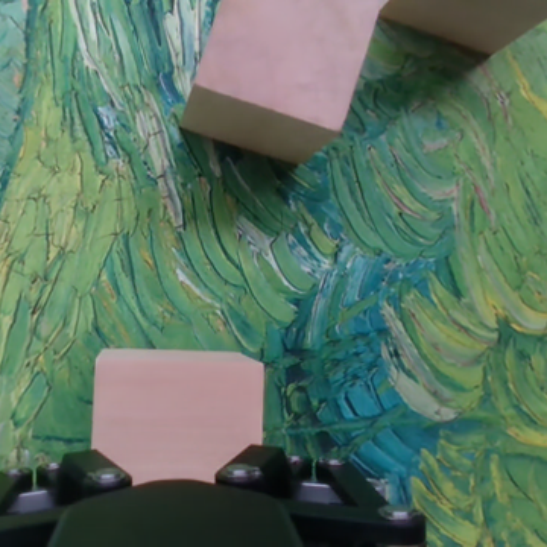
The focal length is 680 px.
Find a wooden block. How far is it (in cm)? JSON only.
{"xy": [283, 55], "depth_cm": 25.5}
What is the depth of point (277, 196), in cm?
31.2
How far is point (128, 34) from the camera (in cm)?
30.9
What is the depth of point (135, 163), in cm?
30.6
